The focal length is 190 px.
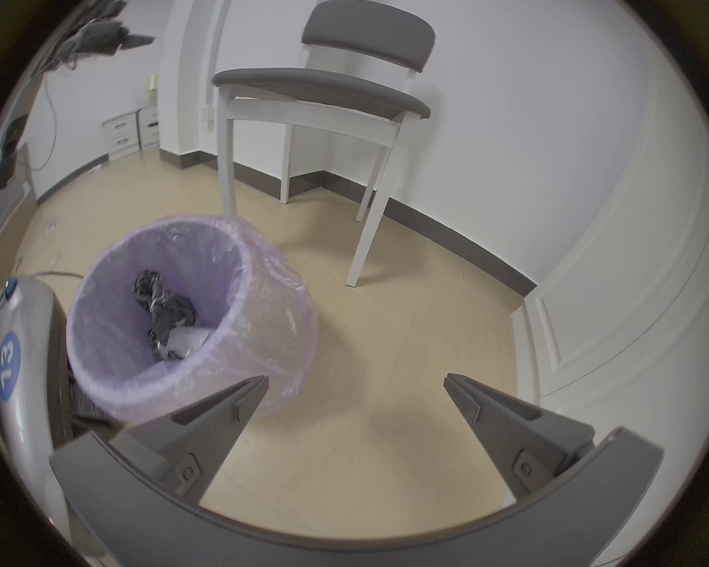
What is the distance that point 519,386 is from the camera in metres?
0.404

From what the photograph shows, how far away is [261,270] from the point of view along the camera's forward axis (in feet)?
0.606

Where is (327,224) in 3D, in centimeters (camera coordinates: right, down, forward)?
(-10.0, -22.6, 70.6)

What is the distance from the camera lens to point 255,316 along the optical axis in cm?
15.6

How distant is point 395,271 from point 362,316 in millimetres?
225

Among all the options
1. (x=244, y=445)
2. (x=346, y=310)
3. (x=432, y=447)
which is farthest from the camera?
(x=346, y=310)

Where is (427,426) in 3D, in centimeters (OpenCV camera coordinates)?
(14.9, 28.6, 31.7)

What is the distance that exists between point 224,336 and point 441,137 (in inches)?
34.10

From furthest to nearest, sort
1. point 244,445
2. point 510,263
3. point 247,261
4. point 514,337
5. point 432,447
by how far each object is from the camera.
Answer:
point 510,263 → point 514,337 → point 432,447 → point 244,445 → point 247,261

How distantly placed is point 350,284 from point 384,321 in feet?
0.443

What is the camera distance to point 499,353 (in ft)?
1.591

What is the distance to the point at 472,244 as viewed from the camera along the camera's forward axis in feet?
2.482

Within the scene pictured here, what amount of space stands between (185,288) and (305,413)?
0.284 m

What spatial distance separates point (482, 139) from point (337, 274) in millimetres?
722

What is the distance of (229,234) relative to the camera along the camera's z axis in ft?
0.643

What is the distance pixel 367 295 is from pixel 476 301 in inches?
16.78

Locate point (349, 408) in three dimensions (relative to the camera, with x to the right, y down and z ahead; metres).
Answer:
(-0.008, 0.230, 0.316)

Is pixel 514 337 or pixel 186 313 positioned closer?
pixel 186 313

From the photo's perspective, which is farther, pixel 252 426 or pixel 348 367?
pixel 348 367

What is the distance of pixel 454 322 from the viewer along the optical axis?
1.741 ft

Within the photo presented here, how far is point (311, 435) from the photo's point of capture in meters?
0.270

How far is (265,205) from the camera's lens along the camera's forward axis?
70.4cm

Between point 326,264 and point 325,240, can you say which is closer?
point 326,264
